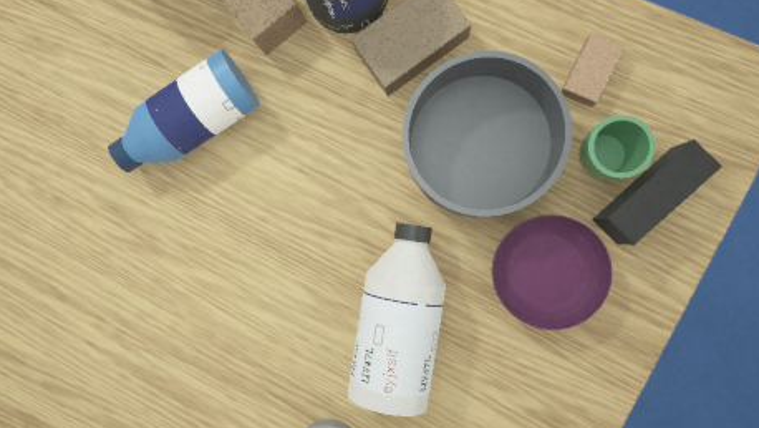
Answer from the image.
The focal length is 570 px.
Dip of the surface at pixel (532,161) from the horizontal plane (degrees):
0
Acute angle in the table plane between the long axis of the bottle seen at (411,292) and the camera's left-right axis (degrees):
81
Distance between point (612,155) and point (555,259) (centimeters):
9.9
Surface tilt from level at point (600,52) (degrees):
0
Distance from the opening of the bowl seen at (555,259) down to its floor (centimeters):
2.2
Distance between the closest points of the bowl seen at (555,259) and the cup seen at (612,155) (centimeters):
3.8
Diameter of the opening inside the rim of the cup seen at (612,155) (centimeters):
4.0
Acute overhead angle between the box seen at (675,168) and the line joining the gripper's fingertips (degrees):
44
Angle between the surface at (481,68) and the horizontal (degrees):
89
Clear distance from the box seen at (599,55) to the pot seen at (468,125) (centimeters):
1.4
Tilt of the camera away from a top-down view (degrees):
5
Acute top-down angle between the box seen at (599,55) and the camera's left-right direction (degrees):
65
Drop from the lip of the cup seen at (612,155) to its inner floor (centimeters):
4.4
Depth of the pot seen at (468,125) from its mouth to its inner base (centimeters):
5.1
